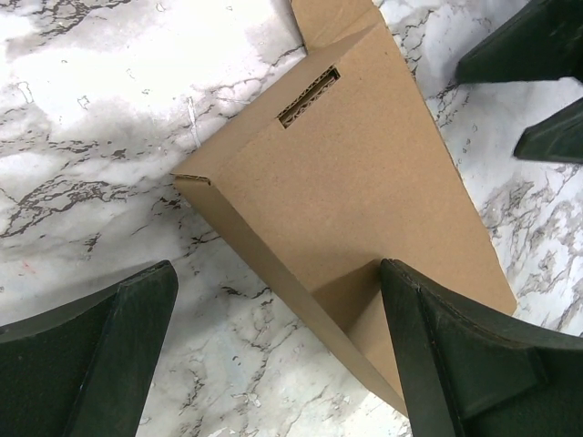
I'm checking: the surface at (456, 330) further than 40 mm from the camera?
yes

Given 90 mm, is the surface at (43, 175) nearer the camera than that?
no

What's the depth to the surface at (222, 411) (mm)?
177 mm

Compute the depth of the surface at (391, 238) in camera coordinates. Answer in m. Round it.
0.15 m

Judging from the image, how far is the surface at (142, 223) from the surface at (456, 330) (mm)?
122 mm

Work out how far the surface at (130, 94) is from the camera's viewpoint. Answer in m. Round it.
0.14 m

